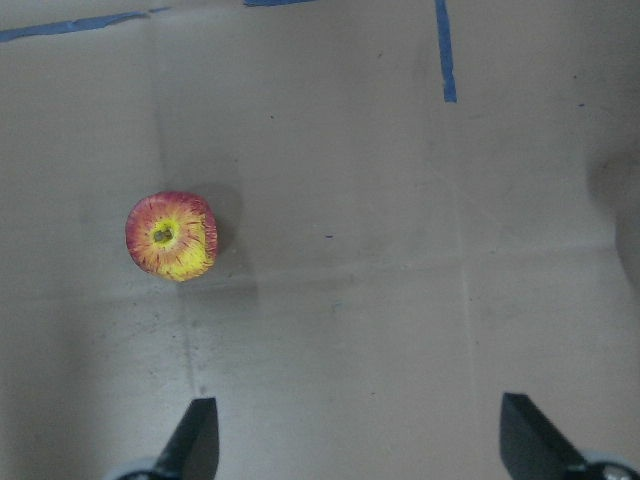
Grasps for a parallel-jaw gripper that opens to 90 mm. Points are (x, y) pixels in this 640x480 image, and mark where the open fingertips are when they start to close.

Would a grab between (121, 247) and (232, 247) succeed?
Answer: Yes

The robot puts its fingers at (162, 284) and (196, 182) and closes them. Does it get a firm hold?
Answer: Yes

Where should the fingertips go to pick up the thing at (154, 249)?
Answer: [[170, 181], [182, 293]]

